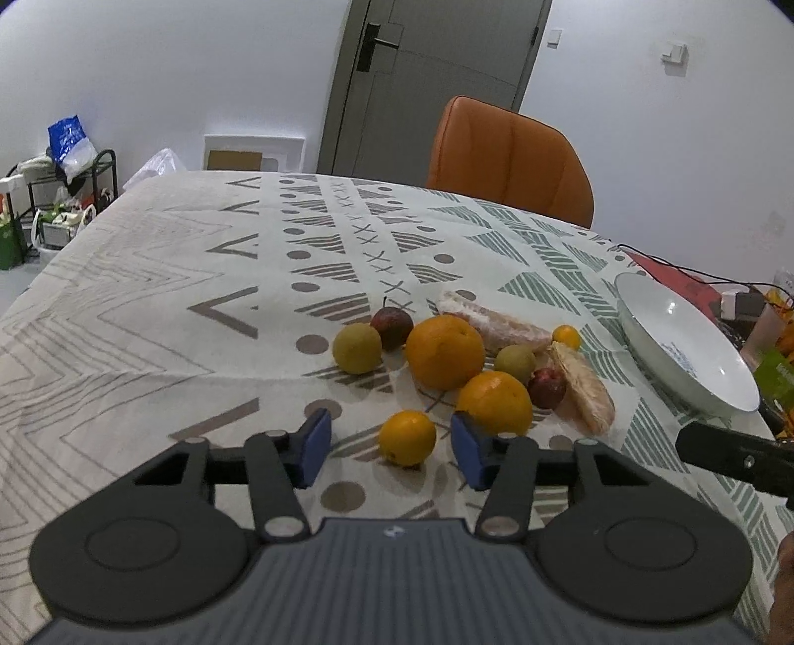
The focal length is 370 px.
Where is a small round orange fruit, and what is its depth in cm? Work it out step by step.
Position in the image: (445, 350)
Endpoints: (408, 364), (481, 340)
Apparent size = sqrt((481 - 408)^2 + (364 - 340)^2) = 77 px
Real size ≈ 3.9 cm
Distance from the camera = focal length * real size / apparent size = 370 * 3.9 / 77 = 18.7 cm
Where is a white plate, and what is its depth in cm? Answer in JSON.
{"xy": [668, 332], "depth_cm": 31.9}
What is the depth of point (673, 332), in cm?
32.0
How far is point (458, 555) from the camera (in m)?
0.05
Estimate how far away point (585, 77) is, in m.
1.01
